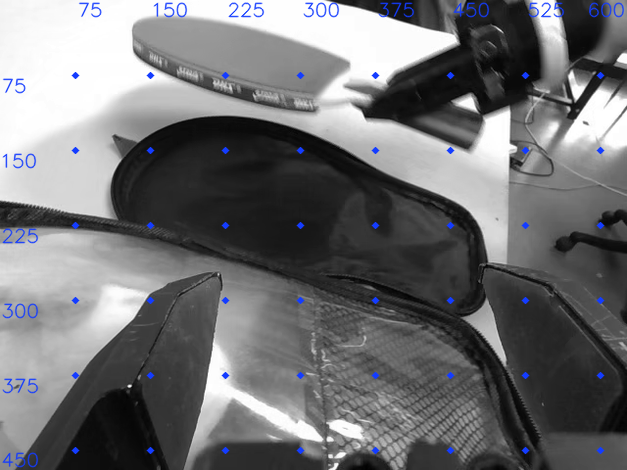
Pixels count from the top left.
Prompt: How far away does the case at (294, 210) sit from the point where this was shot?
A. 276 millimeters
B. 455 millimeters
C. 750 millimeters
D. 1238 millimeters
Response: A

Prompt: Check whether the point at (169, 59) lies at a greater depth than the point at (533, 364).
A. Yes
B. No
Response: A

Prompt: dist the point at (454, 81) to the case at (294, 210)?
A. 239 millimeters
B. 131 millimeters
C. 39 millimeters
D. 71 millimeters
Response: B

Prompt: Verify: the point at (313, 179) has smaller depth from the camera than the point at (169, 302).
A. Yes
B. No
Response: B

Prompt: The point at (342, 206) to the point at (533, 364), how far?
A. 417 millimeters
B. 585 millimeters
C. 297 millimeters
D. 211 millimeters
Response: D

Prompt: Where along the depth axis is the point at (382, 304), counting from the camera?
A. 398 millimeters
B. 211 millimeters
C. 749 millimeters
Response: B

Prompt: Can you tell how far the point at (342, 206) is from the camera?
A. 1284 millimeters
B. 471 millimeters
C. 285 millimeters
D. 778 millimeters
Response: C

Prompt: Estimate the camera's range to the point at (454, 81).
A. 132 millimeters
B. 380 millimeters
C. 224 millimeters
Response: C

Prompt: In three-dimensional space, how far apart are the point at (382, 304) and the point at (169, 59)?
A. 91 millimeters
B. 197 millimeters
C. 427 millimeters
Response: B

